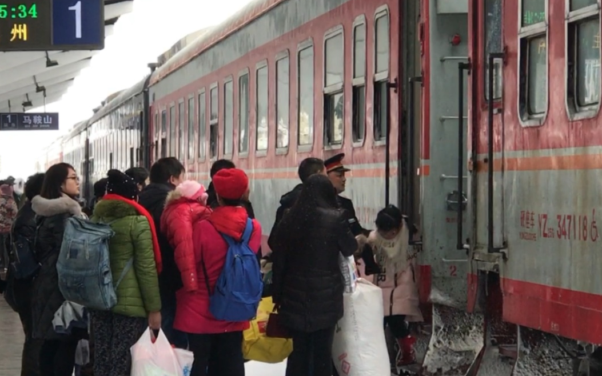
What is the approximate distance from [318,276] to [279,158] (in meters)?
4.98

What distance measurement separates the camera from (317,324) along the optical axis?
9.35 m

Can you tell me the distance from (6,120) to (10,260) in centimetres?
4185

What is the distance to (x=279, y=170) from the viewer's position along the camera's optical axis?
14.3 metres

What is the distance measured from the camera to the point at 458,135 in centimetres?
998

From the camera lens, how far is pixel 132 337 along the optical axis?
9.07 m

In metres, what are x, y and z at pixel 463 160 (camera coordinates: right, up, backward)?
(1.15, 0.19, -9.96)

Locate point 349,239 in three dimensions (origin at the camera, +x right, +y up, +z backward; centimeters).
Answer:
(32, -34, -938)

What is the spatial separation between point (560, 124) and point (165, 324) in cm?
368

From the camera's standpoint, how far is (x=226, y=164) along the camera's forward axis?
10380mm

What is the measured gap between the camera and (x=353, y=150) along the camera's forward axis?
11.6 meters

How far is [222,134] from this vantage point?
17.9 meters

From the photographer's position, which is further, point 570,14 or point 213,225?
point 213,225

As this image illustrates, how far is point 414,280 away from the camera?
404 inches

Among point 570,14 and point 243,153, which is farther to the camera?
point 243,153

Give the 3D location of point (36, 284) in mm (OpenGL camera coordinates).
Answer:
(-1853, -676, -9865)

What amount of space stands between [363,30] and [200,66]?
8732 millimetres

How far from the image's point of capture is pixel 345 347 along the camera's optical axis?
32.3 feet

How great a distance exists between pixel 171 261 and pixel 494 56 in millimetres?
2636

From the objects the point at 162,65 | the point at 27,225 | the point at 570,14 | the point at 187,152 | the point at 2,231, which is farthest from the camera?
the point at 162,65

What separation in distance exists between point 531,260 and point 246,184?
7.78 ft

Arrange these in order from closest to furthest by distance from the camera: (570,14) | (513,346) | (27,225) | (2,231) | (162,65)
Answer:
(570,14), (513,346), (27,225), (2,231), (162,65)

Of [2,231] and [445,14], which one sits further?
[2,231]
